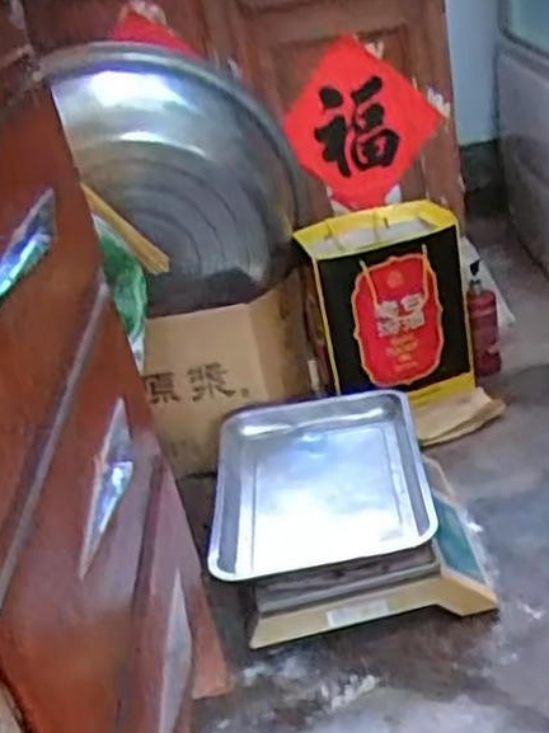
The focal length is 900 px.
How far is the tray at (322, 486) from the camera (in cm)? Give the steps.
Endpoints: (207, 550), (434, 504)
Actual span ~ 32.3 cm
Span in pixels = sqrt((434 - 207)**2 + (550 - 504)**2) = 232 px
Depth = focal length * actual span / span in pixels = 900 * 32.3 / 232 = 125.3 cm
